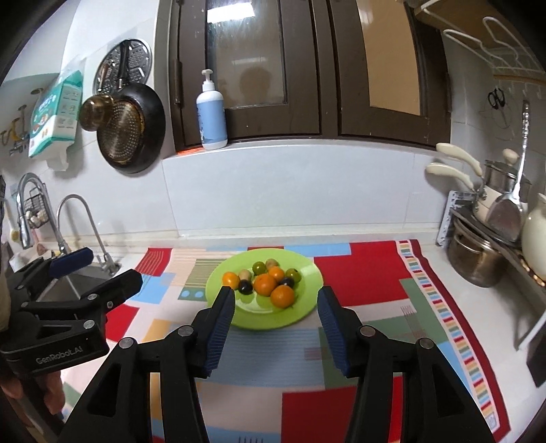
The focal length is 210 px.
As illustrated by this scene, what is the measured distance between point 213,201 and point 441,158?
57.5cm

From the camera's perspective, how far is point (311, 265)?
1.372ft

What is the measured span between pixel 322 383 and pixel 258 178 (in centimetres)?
39.6

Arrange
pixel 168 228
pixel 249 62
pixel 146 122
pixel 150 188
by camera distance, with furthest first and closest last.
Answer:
pixel 168 228, pixel 150 188, pixel 249 62, pixel 146 122

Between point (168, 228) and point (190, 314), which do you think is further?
point (168, 228)

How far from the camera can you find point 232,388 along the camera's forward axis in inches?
8.68

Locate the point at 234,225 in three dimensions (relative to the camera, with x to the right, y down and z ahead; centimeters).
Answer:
(-10.0, -2.2, 49.4)

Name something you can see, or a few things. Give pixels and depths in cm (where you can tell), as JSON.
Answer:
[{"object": "white jug", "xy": [536, 238]}, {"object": "lime green plate", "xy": [307, 272], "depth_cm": 40.7}]

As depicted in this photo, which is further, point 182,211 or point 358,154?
point 182,211

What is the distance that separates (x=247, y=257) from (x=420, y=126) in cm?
56.1

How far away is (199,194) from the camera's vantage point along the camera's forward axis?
457 millimetres

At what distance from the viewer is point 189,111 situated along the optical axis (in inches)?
16.50

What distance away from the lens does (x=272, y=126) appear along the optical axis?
0.442 meters

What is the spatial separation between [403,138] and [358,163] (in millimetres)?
180

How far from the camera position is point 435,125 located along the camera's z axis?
0.394 metres

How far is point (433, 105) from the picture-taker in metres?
0.365

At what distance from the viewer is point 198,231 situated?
1.662ft

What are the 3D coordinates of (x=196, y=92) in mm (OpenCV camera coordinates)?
(-192, -341, 395)
